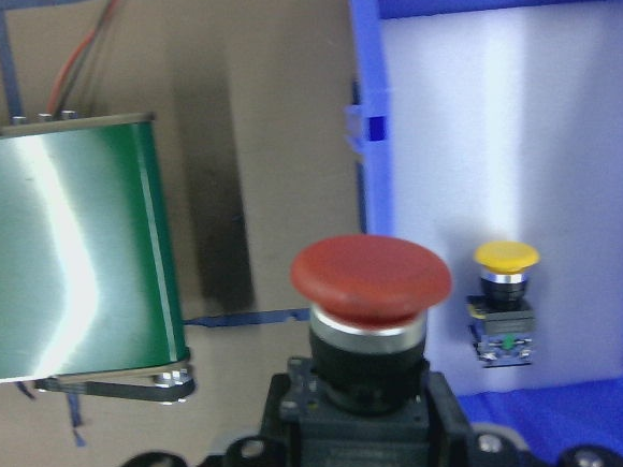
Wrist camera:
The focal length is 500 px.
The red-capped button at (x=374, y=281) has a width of 43 millimetres.
